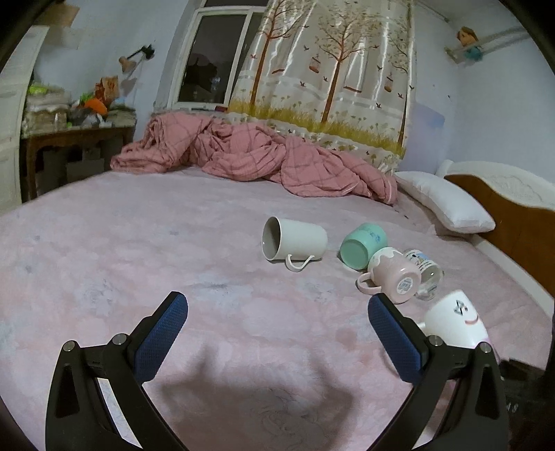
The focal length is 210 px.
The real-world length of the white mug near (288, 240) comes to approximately 12.7 centimeters.
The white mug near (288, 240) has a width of 8.9 centimeters.
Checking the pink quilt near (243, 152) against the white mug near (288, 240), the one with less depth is the white mug.
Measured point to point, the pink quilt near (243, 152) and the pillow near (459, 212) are 105.1 centimeters apart.
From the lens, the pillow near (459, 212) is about 68.9 centimeters away.
